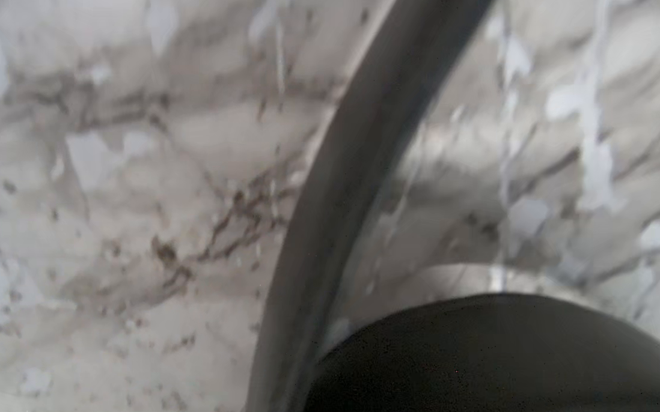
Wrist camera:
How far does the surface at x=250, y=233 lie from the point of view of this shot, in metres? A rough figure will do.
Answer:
0.08 metres
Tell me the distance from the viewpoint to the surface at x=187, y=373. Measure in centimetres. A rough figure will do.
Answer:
9 centimetres
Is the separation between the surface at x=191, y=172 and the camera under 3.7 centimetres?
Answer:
No
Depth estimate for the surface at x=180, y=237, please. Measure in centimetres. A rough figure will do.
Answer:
8 centimetres
